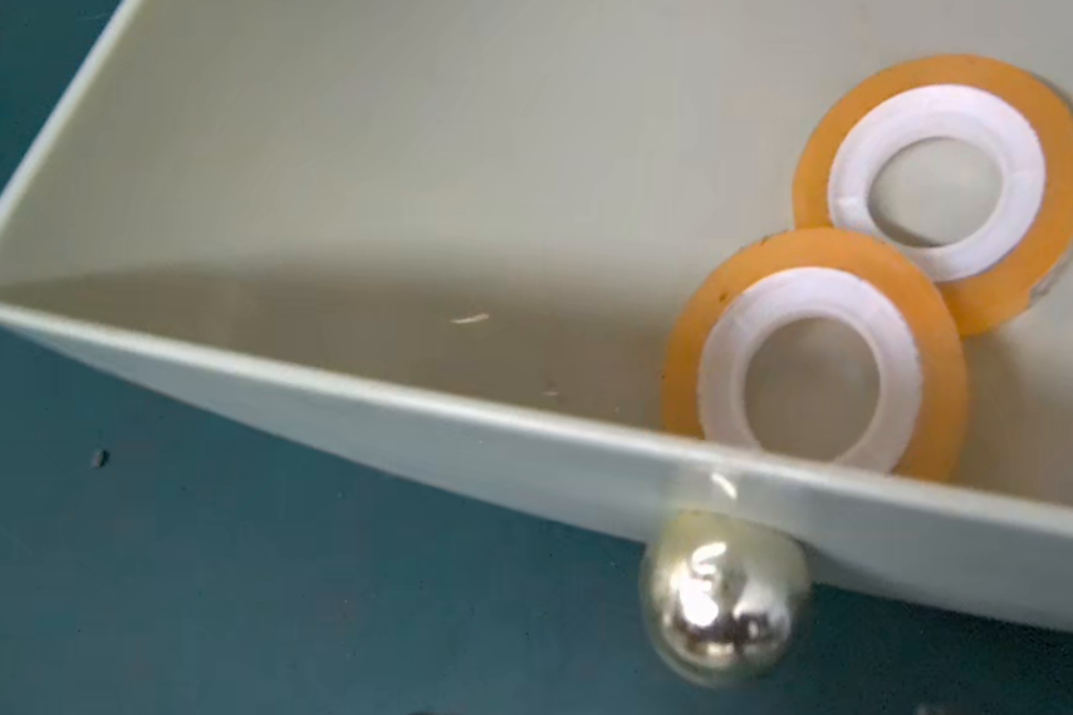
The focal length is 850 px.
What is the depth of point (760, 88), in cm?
18.7
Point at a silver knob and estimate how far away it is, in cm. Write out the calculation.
Position in the image: (724, 602)
Opposite edges: (643, 567), (794, 632)
Size in the image = sqrt((794 - 643)^2 + (632 - 567)^2) = 164 px
True size ≈ 2.1 cm
Depth = focal length * true size / size in the image = 850 * 2.1 / 164 = 10.9 cm
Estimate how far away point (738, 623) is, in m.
0.109
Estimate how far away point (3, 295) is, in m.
0.124
